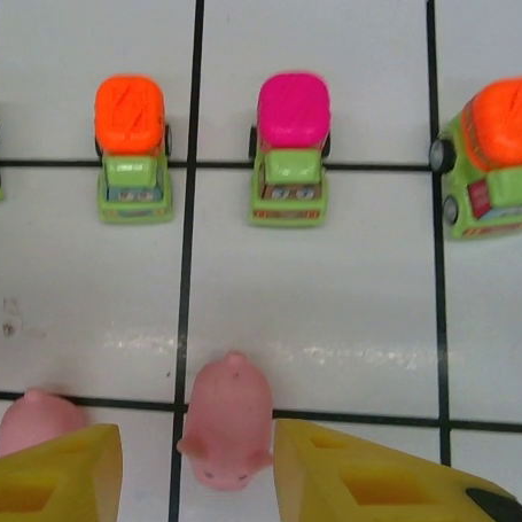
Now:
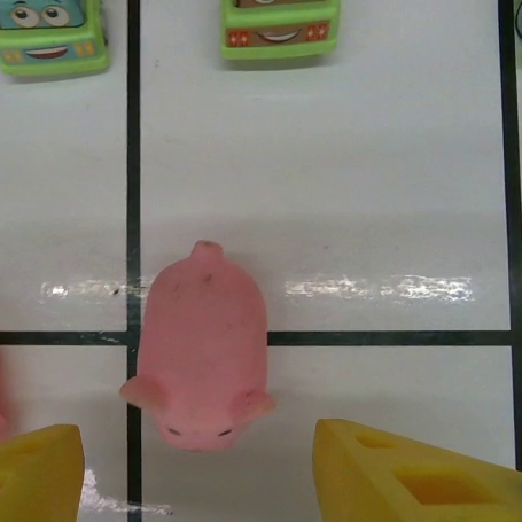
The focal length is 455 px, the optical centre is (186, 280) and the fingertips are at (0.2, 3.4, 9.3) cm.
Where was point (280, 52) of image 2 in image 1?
[287, 222]
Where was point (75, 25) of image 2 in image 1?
[155, 200]
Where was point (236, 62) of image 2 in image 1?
[258, 224]
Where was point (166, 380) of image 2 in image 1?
[207, 441]
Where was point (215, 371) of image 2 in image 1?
[238, 437]
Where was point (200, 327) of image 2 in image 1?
[230, 407]
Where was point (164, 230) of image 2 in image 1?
[204, 334]
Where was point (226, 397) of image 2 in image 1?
[244, 455]
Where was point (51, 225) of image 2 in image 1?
[125, 325]
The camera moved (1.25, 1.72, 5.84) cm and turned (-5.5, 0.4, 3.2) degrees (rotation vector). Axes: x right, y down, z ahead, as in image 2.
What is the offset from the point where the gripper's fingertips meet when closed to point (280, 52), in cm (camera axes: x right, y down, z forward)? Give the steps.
In image 1: (287, 222)
Lens distortion: small
With the camera's turn undone = (287, 222) rotated by (5.5, -0.4, -3.2) degrees = (281, 171)
Parallax in y = 171 - 52 = 119 px
Pixels from centre = 171 - 280 = -109 px
Depth = (focal length · move down - pixels from centre · move ahead) / parallax = (455 · 1.72 - (-109) · 5.84) / 119 = (782.6 - (-636.56)) / 119 = 1419.16 / 119 = 11.9 cm
Right of the camera = (x - centre x) · depth / focal length = (280 - 186) · 11.9 / 455 = 2.5 cm
Down from the camera = (y - centre y) · depth / focal length = (52 - 280) · 11.9 / 455 = -6.0 cm
From the fingertips = (right, down, depth) - fingertips = (2.5, -6.0, 11.9) - (0.2, 3.4, 9.3) = (2.3, -9.4, 2.6) cm
Would the fingertips close on that exact spot? no
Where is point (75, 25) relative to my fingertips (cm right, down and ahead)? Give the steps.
In image 1: (155, 200)
Lens distortion: small
With the camera's turn undone = (155, 200) rotated by (5.5, -0.4, -3.2) degrees = (145, 156)
Parallax in y = 156 - 25 = 131 px
Pixels from centre = 156 - 280 = -124 px
Depth = (focal length · move down - pixels from centre · move ahead) / parallax = (455 · 1.72 - (-124) · 5.84) / 131 = (782.6 - (-724.16)) / 131 = 1506.76 / 131 = 11.5 cm
Right of the camera = (x - centre x) · depth / focal length = (75 - 186) · 11.5 / 455 = -2.8 cm
Down from the camera = (y - centre y) · depth / focal length = (25 - 280) · 11.5 / 455 = -6.4 cm
From the fingertips = (right, down, depth) - fingertips = (-2.8, -6.4, 11.5) - (0.2, 3.4, 9.3) = (-3.0, -9.8, 2.2) cm
Would the fingertips close on that exact spot? no
